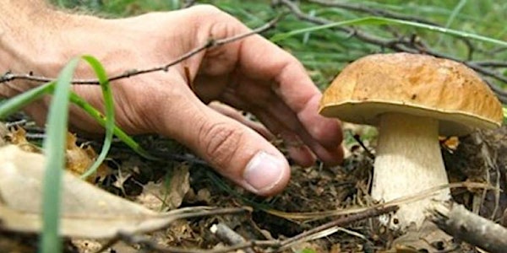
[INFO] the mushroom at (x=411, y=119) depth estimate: 23.6 inches
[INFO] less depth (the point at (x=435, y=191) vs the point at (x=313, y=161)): The point at (x=435, y=191)
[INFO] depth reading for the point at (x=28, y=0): 26.3 inches
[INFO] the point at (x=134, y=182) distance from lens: 25.0 inches
